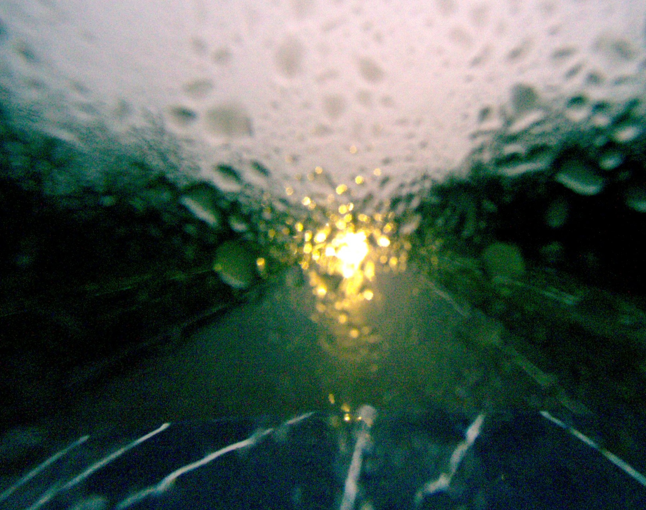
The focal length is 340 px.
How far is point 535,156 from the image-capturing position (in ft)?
56.2

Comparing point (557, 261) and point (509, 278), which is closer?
point (509, 278)

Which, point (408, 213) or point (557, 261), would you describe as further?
point (408, 213)

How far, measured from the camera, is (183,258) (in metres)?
23.6

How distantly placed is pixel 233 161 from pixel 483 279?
34.6 metres

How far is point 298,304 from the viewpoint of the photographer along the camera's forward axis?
859 cm

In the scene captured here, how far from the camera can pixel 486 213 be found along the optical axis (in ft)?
81.4

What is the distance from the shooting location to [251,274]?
13925mm

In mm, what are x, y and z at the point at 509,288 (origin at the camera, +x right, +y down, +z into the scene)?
(5360, 986, 9176)

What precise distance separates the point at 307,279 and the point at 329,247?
976 inches

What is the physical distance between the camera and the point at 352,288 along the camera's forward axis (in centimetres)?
1060

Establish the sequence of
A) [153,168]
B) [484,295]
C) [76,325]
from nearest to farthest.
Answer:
[76,325], [484,295], [153,168]

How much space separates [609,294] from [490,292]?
12.7 feet

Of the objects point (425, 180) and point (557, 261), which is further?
point (425, 180)

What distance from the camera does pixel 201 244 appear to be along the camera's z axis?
28012 mm

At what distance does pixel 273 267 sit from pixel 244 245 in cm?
1804

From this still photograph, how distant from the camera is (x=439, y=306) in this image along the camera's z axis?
1141 millimetres

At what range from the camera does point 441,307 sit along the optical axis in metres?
1.02

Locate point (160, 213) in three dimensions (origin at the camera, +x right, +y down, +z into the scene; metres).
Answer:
(-10.44, -2.74, 23.97)

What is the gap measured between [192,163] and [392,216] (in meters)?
34.0

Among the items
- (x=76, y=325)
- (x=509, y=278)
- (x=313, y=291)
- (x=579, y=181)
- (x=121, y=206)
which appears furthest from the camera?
(x=121, y=206)

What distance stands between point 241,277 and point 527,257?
14.3 metres

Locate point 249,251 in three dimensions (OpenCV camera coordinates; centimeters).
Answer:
(-688, -35, 3448)
